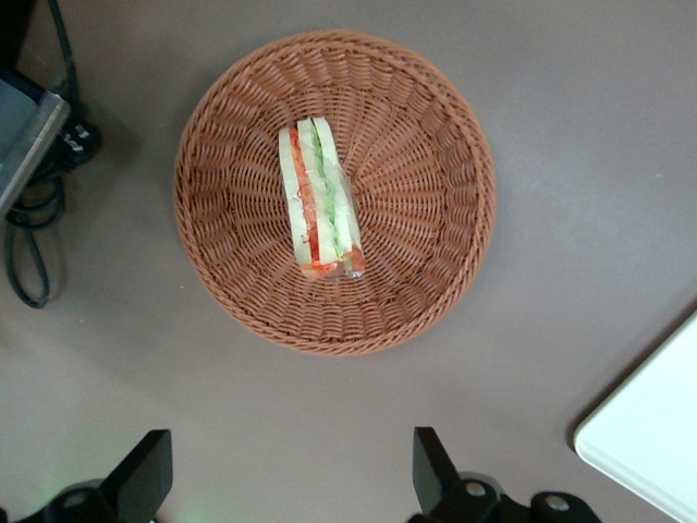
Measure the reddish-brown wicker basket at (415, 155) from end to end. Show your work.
True size ≈ 29.1 cm
Edge pixels: (335, 31), (335, 354)
Size in pixels = 354 − 31 = 323 px
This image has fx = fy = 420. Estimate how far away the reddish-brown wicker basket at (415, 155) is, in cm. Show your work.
Distance = focal length × true size ÷ size in pixels = 420 × 29.1 ÷ 323 = 37.8 cm
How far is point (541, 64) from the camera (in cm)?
38.6
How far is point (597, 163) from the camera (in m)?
0.407
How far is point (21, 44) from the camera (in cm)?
41.6
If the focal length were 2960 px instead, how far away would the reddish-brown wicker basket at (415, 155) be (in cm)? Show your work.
Distance = focal length × true size ÷ size in pixels = 2960 × 29.1 ÷ 323 = 266.7 cm
